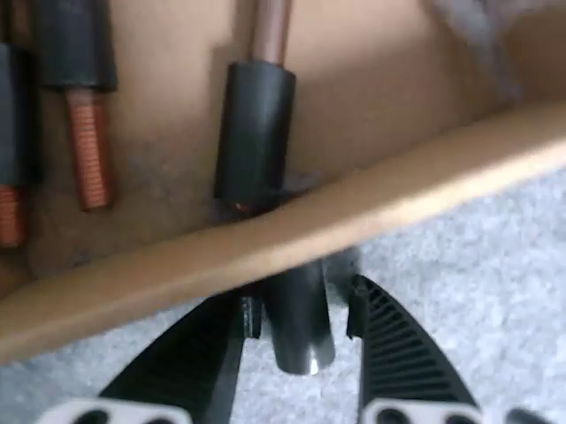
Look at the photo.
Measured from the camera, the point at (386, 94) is 11.4 cm away.
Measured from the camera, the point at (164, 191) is 11.6 cm away.
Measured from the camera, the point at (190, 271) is 7.1 cm away.
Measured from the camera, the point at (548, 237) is 12.5 cm away.
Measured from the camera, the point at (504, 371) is 13.1 cm away.
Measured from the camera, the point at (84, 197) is 10.7 cm away.
